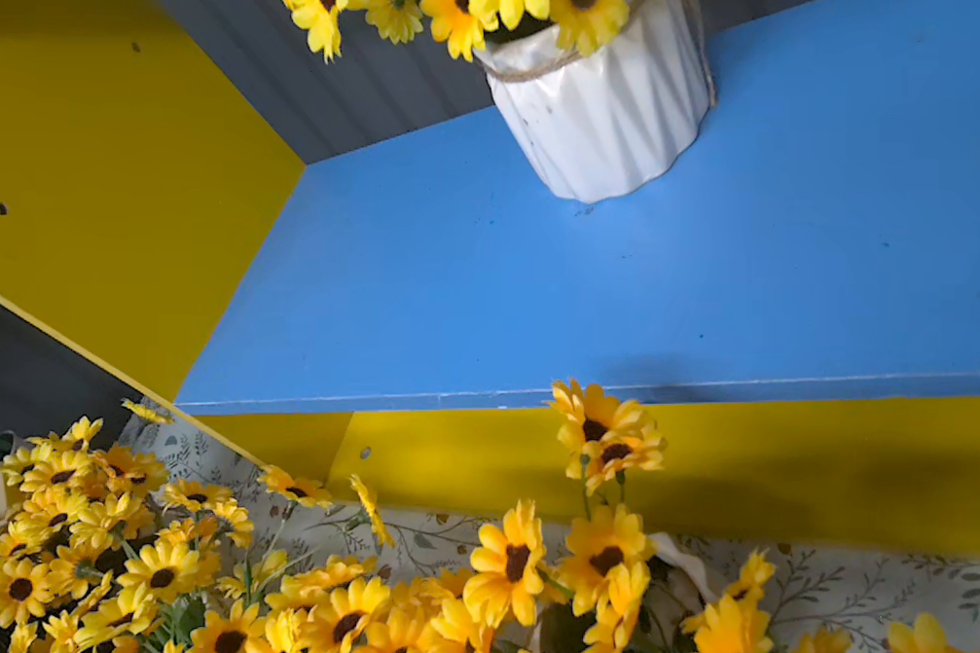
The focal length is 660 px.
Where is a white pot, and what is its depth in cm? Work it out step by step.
Location: (600, 116)
Edge pixels: (520, 146), (700, 24)
Size in pixels = √((700 - 520)² + (146 - 24)²) = 217 px
Real size ≈ 9.2 cm
Distance from the camera = focal length × real size / size in pixels = 660 × 9.2 / 217 = 28.0 cm
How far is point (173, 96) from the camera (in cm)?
42.4
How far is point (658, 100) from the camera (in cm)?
27.8
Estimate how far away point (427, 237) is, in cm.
37.3
